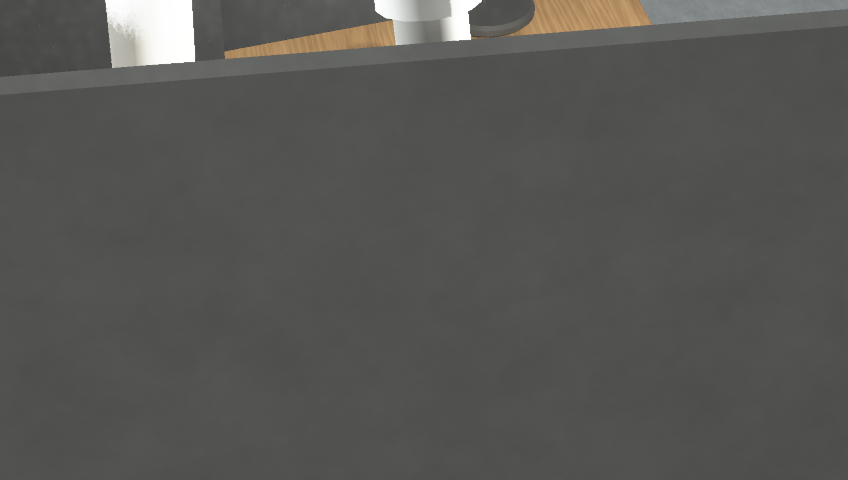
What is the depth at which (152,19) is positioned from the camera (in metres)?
1.330

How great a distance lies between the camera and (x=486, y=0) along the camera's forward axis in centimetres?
216.8

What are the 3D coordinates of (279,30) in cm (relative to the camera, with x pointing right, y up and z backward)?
(-17.0, 24.6, -185.0)

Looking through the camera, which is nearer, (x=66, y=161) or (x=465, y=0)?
(x=66, y=161)

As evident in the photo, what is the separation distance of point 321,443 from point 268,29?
80.7cm

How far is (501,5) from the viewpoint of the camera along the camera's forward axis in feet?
7.095

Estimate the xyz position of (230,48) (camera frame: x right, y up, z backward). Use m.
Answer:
(-0.226, 0.224, -1.840)

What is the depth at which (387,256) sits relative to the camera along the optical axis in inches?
41.36

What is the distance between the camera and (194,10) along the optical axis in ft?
5.782

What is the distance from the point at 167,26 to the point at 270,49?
76.3 cm

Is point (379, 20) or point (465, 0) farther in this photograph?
point (379, 20)

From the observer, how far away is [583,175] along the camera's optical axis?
1036mm

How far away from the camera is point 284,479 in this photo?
3.824 ft

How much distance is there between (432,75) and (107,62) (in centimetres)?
90.7

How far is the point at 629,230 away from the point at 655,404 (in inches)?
6.86

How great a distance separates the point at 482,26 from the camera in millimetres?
2119

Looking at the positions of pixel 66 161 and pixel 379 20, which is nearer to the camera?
pixel 66 161

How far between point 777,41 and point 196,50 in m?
0.937

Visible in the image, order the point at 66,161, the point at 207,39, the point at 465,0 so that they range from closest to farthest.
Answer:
the point at 66,161 → the point at 465,0 → the point at 207,39

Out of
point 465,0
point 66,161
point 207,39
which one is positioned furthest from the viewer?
point 207,39

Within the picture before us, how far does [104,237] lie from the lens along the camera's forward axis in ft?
3.286

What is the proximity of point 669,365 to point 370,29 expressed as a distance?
1.085 m

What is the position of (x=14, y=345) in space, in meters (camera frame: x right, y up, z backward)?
(-0.272, -0.070, -1.044)
